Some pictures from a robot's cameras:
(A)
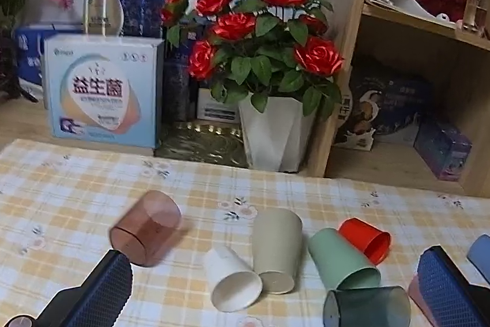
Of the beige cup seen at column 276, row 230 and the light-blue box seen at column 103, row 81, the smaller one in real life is the beige cup.
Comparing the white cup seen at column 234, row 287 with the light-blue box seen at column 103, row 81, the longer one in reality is the light-blue box.
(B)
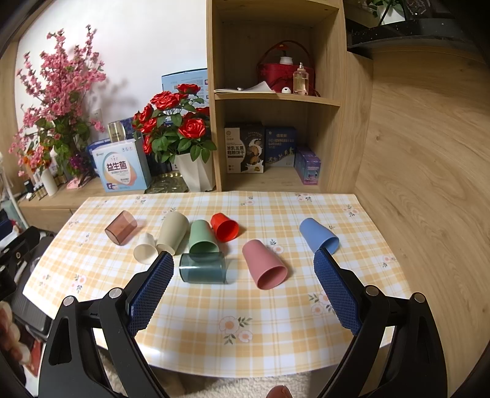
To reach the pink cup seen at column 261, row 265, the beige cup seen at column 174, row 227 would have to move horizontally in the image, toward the right.
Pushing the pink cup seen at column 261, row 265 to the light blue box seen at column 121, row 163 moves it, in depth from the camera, farther
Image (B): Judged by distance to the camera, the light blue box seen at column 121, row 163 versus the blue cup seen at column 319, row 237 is farther.
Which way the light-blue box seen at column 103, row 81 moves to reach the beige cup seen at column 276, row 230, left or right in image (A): right.
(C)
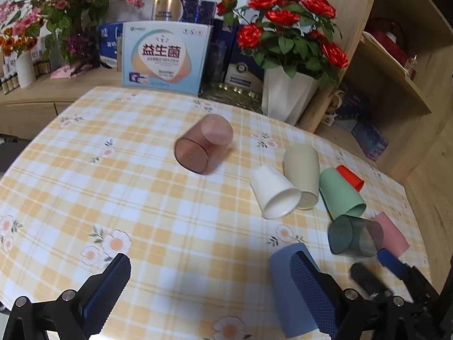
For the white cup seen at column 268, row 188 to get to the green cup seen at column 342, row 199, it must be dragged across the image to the right.
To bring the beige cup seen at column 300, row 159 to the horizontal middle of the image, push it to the left.
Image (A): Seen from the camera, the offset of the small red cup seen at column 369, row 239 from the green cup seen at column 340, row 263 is 53 mm right, 15 mm up and 56 mm forward.
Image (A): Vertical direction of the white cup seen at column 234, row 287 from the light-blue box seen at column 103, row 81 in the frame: down
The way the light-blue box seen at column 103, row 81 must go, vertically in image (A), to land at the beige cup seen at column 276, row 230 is down.
